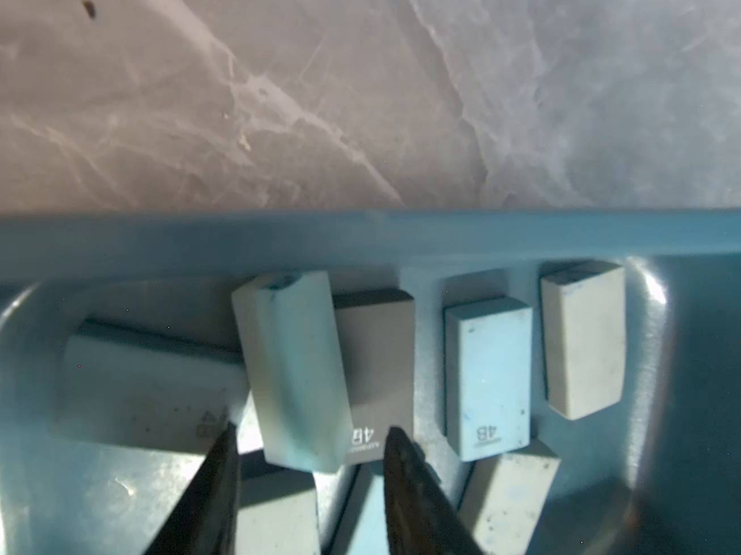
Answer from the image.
finger-to-pale eraser gap: 2.3 cm
